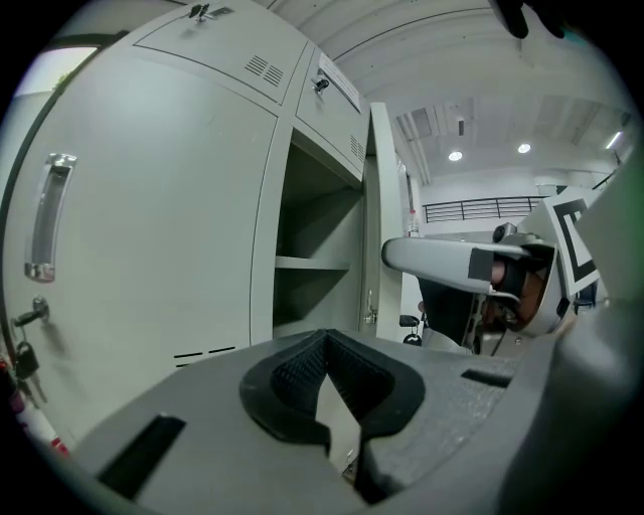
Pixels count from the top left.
Q1. How far is the spot at [280, 144] from me, looking through this camera? Reply in plain English.
A1. From where the picture was taken, the spot at [280, 144] is about 18.5 cm away.

Q2. How far is the spot at [459, 278] from me, looking through this camera? Reply in plain English.
A2. From where the picture was taken, the spot at [459, 278] is about 7.8 cm away.

Q3. How far is the spot at [236, 163] from me, looking through this camera? Reply in plain English.
A3. From where the picture was taken, the spot at [236, 163] is about 14.4 cm away.

Q4. How far is the spot at [332, 196] from me, looking through this camera? Reply in plain English.
A4. From where the picture was taken, the spot at [332, 196] is about 48.2 cm away.

Q5. How far is the spot at [268, 296] from me, looking through this camera? Reply in plain English.
A5. From where the picture was taken, the spot at [268, 296] is about 17.6 cm away.

Q6. How far is the spot at [194, 234] from me, looking through this camera? Reply in plain English.
A6. From where the picture was taken, the spot at [194, 234] is about 11.7 cm away.

Q7. What's the z-distance of the spot at [291, 143] from the camera? Reply in plain English.
A7. The photo places the spot at [291, 143] at a depth of 23.2 cm.

Q8. What distance is there between the spot at [291, 143] and the spot at [194, 234]? Reply in plain English.
A8. A straight line from the spot at [291, 143] to the spot at [194, 234] would be 22.4 cm long.

